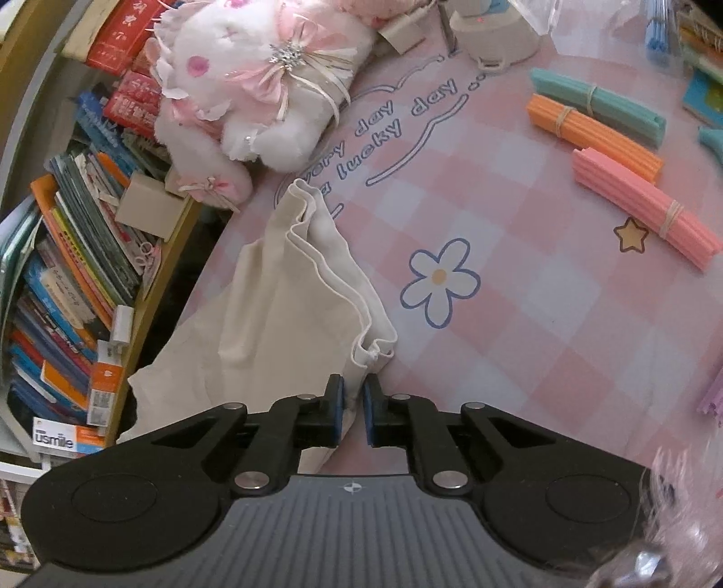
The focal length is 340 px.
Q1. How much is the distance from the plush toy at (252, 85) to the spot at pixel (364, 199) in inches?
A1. 4.8 inches.

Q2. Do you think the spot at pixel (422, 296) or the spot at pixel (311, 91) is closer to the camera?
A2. The spot at pixel (422, 296).

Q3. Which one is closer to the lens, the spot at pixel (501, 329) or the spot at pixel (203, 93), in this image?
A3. The spot at pixel (501, 329).

